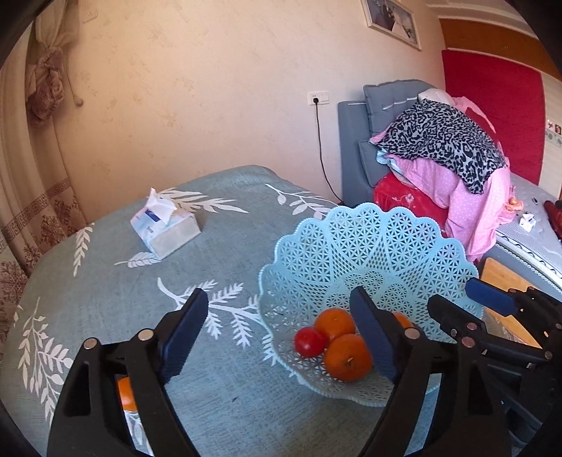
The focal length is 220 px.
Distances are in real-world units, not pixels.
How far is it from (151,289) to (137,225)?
5.66 inches

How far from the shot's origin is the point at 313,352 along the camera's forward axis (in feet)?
0.486

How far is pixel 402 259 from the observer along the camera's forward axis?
0.229m

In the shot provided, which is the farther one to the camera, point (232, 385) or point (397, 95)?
point (397, 95)

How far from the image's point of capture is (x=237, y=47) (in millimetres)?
841

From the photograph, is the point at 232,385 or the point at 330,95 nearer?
the point at 232,385

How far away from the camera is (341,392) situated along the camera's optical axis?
0.370ft

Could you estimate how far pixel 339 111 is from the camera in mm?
1317

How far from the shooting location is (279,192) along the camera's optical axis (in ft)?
1.482

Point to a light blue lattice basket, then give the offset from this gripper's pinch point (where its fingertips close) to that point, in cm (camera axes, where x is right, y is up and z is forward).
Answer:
[372,242], offset (11.6, 2.2, 12.0)

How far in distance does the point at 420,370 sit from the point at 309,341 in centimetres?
11.0

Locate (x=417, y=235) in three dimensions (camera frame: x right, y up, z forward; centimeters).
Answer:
(16.4, -0.4, 21.9)

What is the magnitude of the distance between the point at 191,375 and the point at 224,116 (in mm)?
1147

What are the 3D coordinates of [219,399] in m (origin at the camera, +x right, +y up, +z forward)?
(-0.054, -0.151, 0.147)

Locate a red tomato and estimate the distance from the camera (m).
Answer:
(309, 342), 0.150 m

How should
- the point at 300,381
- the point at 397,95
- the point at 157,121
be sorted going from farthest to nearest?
the point at 397,95 > the point at 157,121 > the point at 300,381

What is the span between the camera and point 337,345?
142 millimetres

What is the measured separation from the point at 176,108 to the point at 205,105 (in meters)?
0.153

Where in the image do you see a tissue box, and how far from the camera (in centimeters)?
(165, 230), 30.7 centimeters

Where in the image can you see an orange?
[126, 393]

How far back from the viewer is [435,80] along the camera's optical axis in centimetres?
174.5
